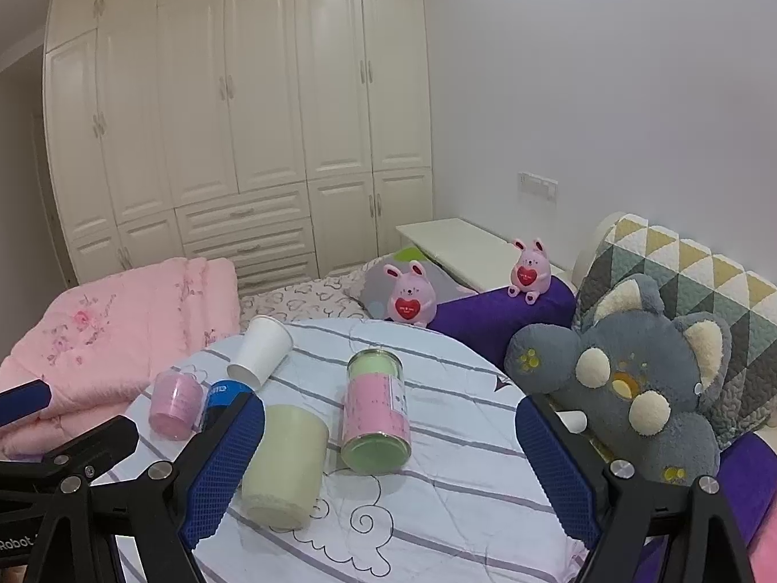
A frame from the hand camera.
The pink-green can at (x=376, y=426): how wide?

I'd say 0.062 meters.

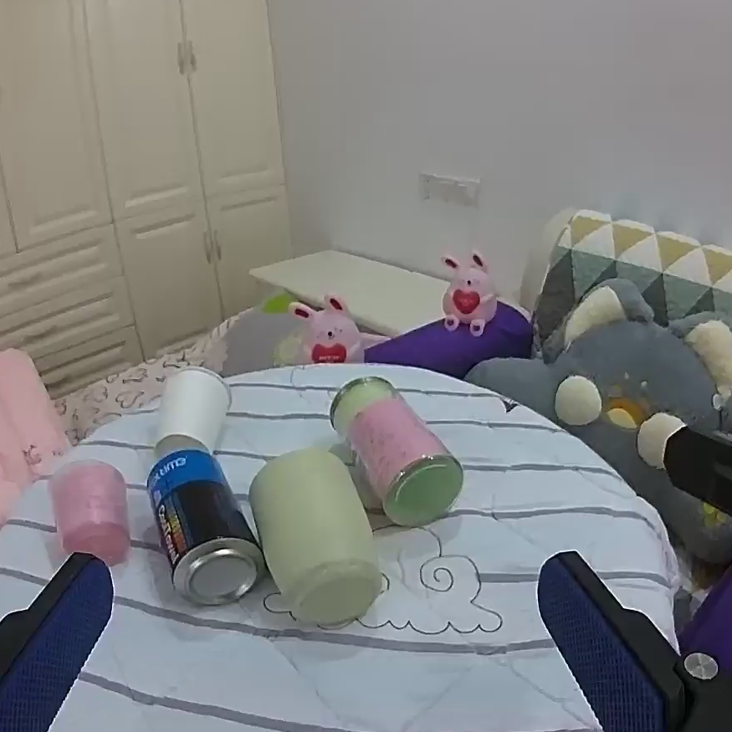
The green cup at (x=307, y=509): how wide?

I'd say 0.070 meters.

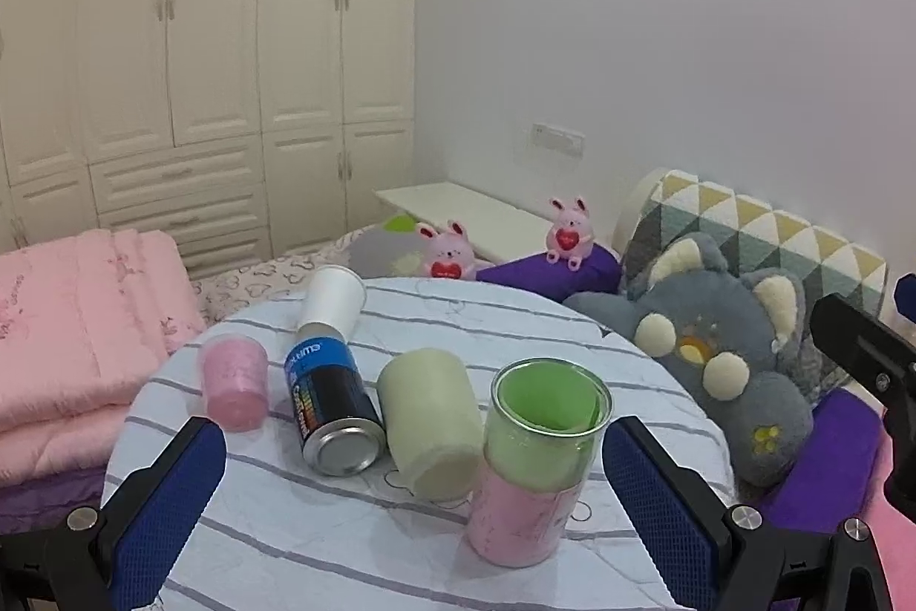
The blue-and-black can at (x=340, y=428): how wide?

I'd say 0.059 meters.

